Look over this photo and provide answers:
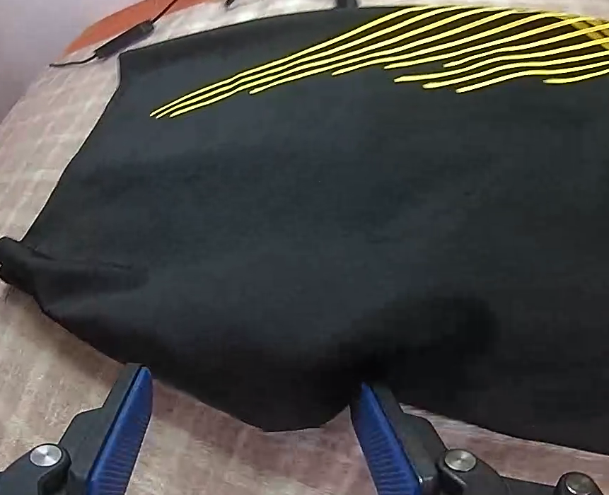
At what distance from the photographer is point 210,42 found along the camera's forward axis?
26.2cm

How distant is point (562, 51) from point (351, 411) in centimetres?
18.7

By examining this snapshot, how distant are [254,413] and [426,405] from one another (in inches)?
2.15

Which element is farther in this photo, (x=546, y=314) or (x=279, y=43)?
(x=279, y=43)

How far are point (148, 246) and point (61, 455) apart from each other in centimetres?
12.8

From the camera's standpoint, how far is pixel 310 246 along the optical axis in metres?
0.156

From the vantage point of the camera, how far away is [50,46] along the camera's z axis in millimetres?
597

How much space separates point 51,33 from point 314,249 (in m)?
0.682

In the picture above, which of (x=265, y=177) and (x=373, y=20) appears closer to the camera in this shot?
(x=265, y=177)

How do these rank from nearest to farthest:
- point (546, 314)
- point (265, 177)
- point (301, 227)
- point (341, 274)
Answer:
point (546, 314)
point (341, 274)
point (301, 227)
point (265, 177)

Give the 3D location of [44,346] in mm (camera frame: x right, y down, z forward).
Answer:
(-131, 51, 189)

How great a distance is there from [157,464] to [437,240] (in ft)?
0.417

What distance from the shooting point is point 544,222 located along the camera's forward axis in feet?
0.440

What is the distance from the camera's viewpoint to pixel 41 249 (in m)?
0.224

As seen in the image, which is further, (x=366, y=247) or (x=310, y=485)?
(x=366, y=247)

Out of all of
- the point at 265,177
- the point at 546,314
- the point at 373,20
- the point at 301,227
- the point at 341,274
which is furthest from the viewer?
the point at 373,20

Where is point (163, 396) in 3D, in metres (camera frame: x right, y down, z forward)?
(-0.053, 0.057, 0.153)

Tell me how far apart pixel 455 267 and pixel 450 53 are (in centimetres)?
11.9

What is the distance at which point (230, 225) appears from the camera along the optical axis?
7.08 inches

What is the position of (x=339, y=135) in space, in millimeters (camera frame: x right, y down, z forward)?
(16, -48, 185)

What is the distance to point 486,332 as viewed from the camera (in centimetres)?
12.2

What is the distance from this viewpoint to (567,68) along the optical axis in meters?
0.164

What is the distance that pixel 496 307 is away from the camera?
0.404 ft
